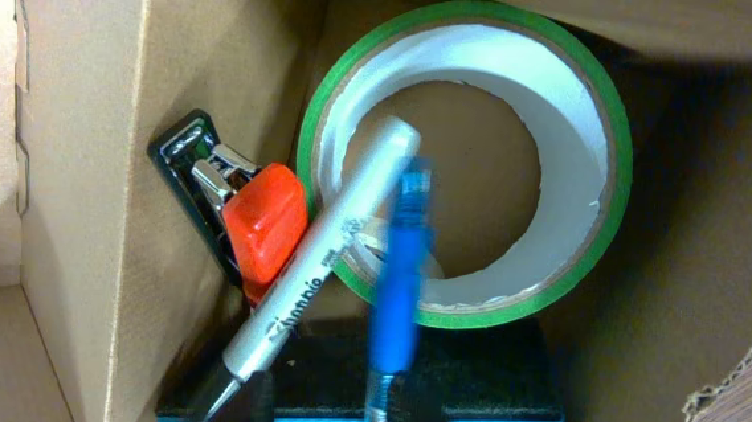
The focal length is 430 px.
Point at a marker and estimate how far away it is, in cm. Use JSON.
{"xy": [260, 339], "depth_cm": 12.1}
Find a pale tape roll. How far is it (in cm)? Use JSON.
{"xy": [483, 45], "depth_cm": 12.2}
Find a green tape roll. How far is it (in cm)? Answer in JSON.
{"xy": [501, 310], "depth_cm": 11.8}
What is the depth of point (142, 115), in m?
0.100
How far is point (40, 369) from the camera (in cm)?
19.0
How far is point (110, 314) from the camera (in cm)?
12.3
